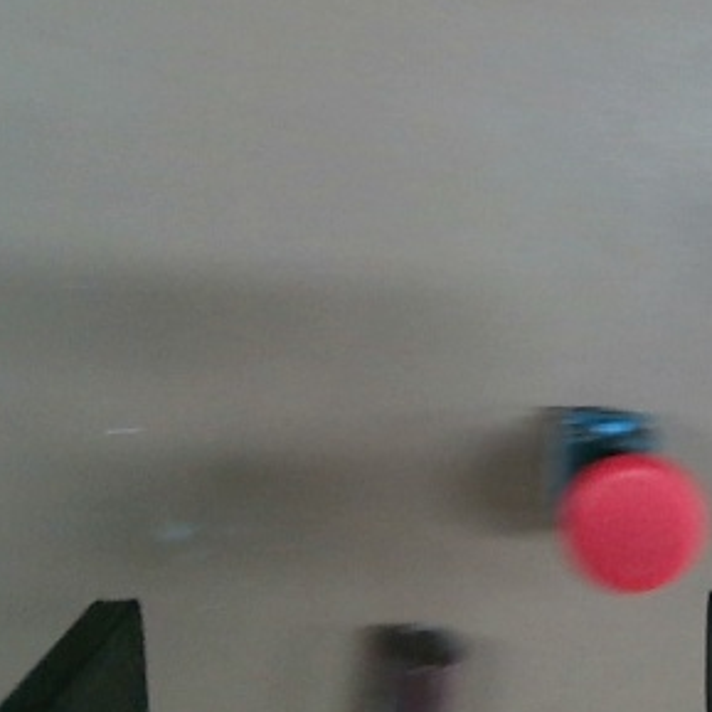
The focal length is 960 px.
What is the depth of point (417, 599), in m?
0.332
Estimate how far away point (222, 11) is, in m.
0.318
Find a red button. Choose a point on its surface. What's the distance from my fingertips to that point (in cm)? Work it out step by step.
Where the fingertips would meet: at (430, 618), depth: about 16.4 cm
Red button: at (634, 511), depth: about 25.9 cm
Forward = object depth - fingertip depth = 25.9 - 16.4 = 9.5 cm
Right of the fingertips: about 4.9 cm
Down from the fingertips: about 0.7 cm
Straight-line distance = sqrt(forward^2 + right^2 + down^2) = sqrt(9.5^2 + 4.9^2 + 0.7^2) = 10.7 cm
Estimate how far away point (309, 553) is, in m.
0.329
